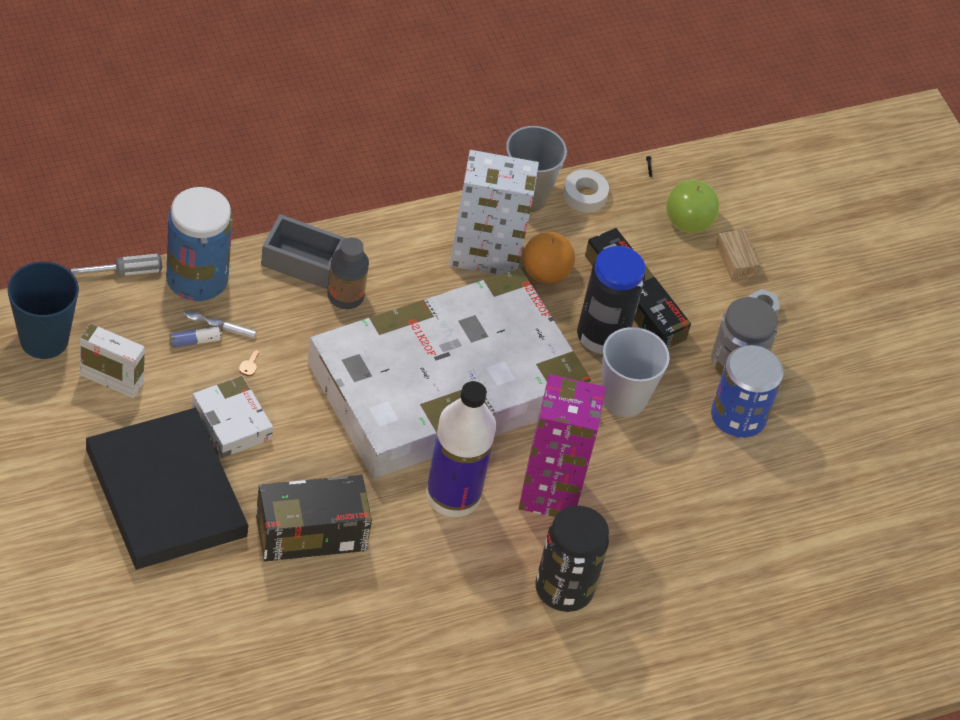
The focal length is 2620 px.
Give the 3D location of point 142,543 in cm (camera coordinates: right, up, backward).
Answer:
(-40.5, -22.0, -314.3)

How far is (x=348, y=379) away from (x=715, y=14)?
180.4 centimetres

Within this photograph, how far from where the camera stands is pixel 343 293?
133.90 inches

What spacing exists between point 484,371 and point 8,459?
0.605 metres

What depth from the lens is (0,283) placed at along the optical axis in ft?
14.065

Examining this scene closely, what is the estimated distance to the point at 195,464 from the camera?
3220mm

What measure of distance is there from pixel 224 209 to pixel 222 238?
0.037m

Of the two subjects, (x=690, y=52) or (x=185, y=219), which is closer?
(x=185, y=219)

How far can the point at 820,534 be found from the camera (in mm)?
3304

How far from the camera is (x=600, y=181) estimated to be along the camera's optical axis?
3.587m

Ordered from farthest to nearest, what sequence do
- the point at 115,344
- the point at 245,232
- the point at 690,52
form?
the point at 690,52 > the point at 245,232 > the point at 115,344

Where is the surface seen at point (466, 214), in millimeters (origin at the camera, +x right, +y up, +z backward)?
(-18, 189, -3402)

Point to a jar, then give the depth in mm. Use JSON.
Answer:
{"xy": [744, 328], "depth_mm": 3361}

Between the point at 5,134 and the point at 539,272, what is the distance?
138.4 centimetres

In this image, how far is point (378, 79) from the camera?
4.657 metres

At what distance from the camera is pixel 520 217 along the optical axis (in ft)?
11.131

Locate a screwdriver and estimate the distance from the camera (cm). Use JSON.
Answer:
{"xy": [127, 266], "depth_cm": 339.8}

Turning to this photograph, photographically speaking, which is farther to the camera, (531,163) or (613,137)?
(613,137)

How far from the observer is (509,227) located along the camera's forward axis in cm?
341.1
